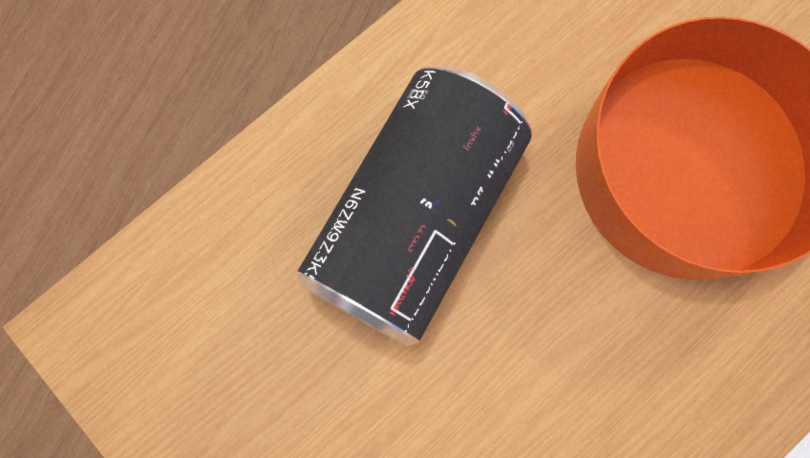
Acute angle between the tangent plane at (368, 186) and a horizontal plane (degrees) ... 39°
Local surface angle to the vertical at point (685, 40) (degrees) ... 2°
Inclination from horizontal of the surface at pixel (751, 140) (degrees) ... 0°
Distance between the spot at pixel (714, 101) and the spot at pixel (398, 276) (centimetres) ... 21 centimeters
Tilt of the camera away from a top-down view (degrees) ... 10°
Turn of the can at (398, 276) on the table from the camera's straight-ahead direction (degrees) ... 28°
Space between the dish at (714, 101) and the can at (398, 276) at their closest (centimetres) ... 3 centimeters
